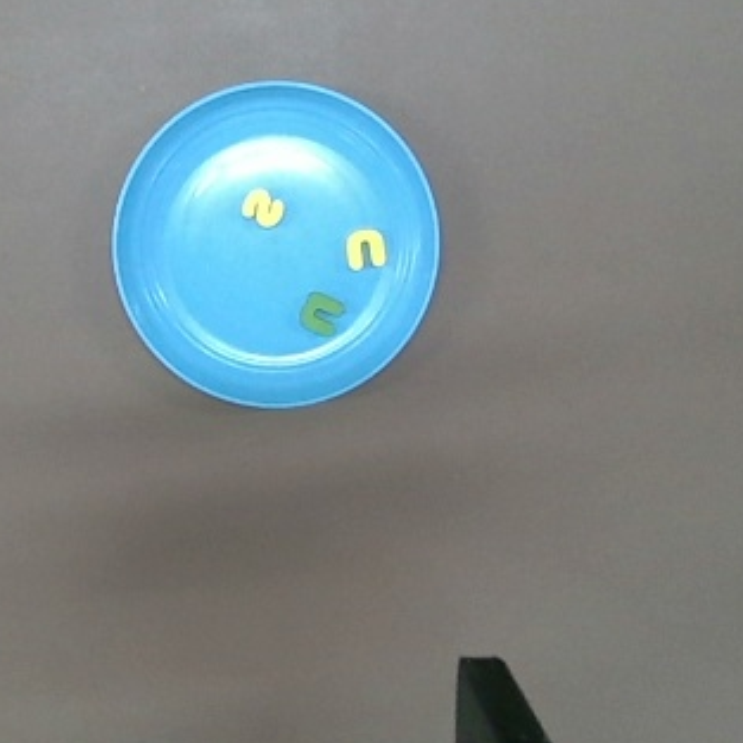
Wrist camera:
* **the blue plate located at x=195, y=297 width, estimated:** 198 mm
